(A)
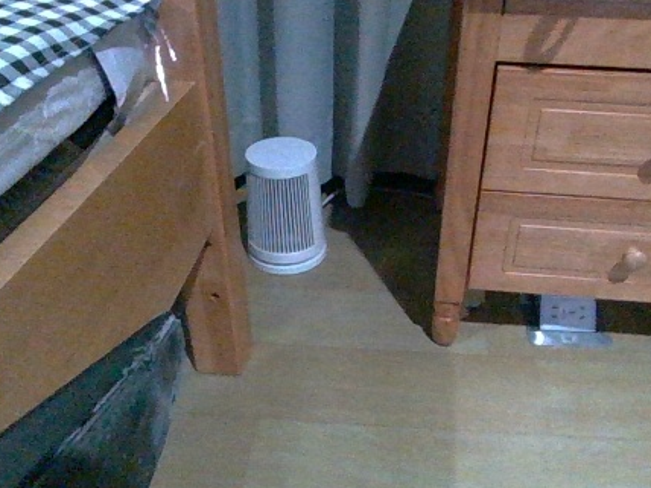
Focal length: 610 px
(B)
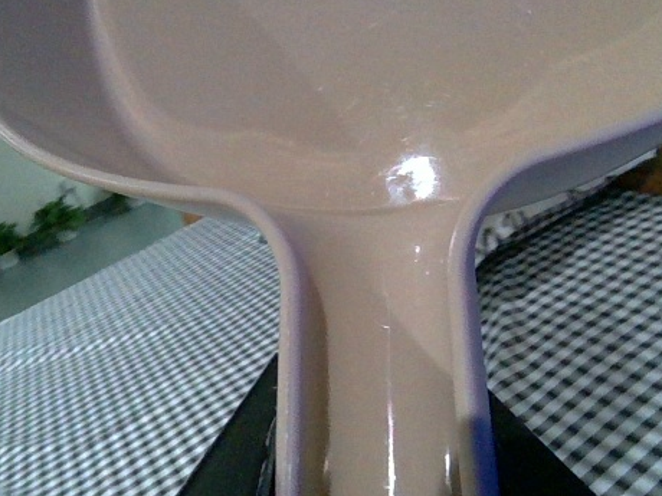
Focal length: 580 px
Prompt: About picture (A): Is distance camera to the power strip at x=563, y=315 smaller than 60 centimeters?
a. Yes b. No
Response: b. No

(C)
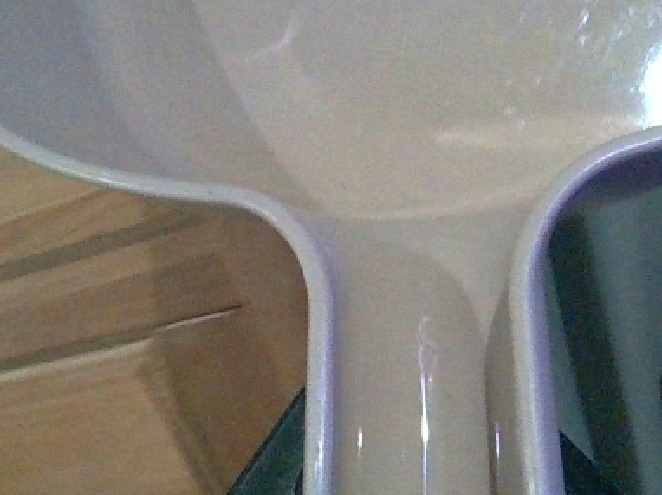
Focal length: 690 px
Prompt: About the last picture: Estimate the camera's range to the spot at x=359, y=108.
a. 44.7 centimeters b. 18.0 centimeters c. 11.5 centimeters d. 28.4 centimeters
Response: b. 18.0 centimeters

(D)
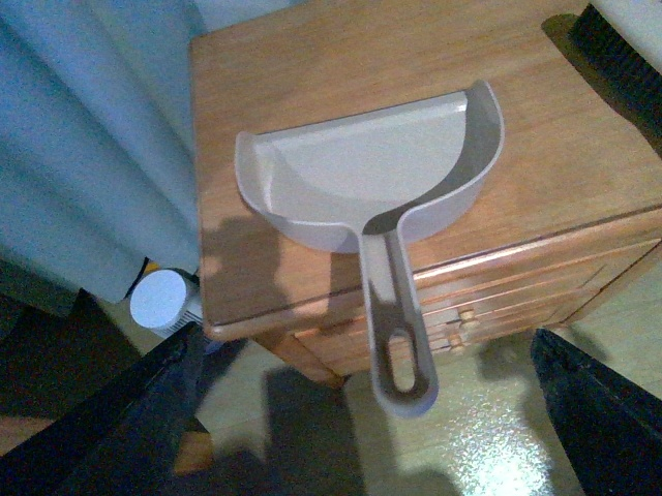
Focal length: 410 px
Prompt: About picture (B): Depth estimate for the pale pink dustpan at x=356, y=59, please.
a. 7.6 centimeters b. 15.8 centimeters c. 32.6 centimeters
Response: b. 15.8 centimeters

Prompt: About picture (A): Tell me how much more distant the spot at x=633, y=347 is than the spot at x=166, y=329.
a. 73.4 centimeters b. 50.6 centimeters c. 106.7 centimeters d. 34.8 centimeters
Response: a. 73.4 centimeters

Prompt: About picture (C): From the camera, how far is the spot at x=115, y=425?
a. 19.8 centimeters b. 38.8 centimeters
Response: b. 38.8 centimeters

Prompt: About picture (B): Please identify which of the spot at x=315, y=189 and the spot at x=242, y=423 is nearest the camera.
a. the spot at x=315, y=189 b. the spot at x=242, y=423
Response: b. the spot at x=242, y=423

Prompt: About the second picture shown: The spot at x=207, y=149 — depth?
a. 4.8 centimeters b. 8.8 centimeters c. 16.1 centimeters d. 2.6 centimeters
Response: c. 16.1 centimeters

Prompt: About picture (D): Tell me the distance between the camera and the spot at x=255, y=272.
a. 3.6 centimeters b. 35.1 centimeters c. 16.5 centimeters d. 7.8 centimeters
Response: b. 35.1 centimeters

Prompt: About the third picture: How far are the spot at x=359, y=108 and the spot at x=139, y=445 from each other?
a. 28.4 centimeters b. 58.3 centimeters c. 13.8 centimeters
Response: a. 28.4 centimeters

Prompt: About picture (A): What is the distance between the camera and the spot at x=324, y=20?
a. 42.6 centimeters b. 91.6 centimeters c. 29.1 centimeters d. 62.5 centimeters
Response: b. 91.6 centimeters

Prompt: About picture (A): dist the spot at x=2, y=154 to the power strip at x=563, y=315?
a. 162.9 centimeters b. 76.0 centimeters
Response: b. 76.0 centimeters

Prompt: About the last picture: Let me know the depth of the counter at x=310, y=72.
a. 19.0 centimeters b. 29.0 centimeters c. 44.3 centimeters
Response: c. 44.3 centimeters

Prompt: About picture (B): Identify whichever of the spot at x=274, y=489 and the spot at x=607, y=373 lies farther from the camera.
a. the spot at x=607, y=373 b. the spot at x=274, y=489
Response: a. the spot at x=607, y=373

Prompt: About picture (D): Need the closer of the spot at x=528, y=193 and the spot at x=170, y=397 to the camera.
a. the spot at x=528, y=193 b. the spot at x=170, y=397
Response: b. the spot at x=170, y=397

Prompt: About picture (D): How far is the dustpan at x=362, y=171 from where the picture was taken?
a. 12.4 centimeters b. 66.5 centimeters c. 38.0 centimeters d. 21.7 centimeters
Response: c. 38.0 centimeters

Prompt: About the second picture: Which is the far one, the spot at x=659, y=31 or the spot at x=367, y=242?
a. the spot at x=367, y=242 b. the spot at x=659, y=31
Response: b. the spot at x=659, y=31

